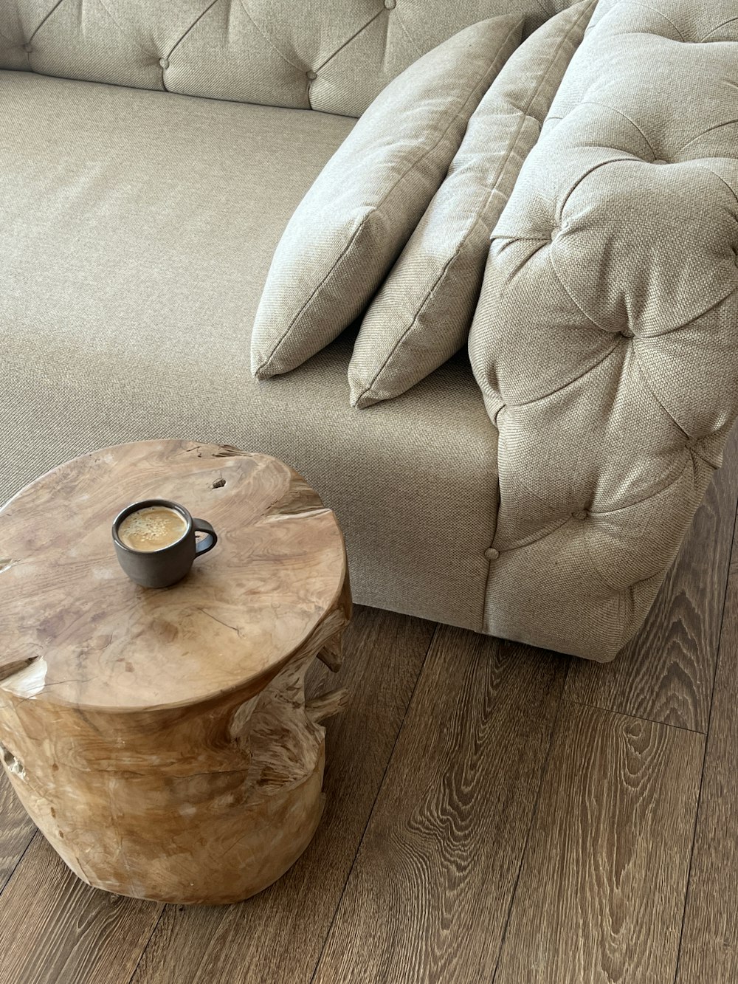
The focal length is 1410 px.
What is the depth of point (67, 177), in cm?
195.6
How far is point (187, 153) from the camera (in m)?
2.01
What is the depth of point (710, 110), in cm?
146.6
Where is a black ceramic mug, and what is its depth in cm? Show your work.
Pixel: (159, 541)
Edge pixels: (114, 541), (217, 541)
Span in the image = 217 − 114 = 103 px
Physical span ≈ 10.0 cm
Distance = focal length × physical span / span in the image = 1410 × 10.0 / 103 = 136.9 cm
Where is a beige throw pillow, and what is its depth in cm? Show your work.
Pixel: (372, 195)
Edge pixels: (254, 373), (505, 15)
Span in the image = √((505 − 254)² + (373 − 15)²) = 437 px
Physical span ≈ 49.8 cm
Distance = focal length × physical span / span in the image = 1410 × 49.8 / 437 = 160.7 cm
